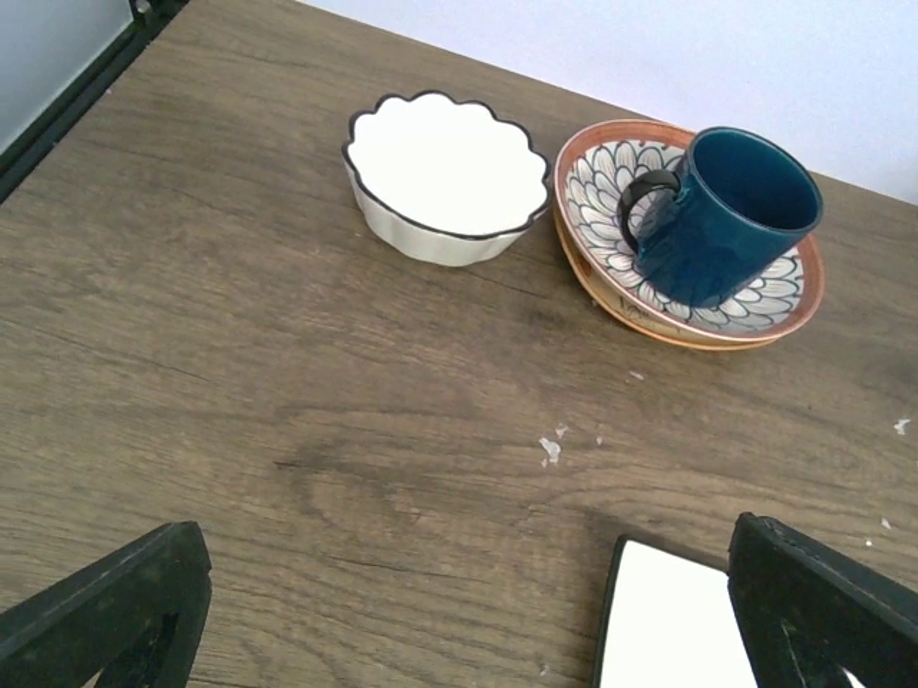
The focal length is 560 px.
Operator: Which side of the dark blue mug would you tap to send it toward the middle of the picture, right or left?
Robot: right
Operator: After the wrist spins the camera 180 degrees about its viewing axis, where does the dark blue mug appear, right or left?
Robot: left
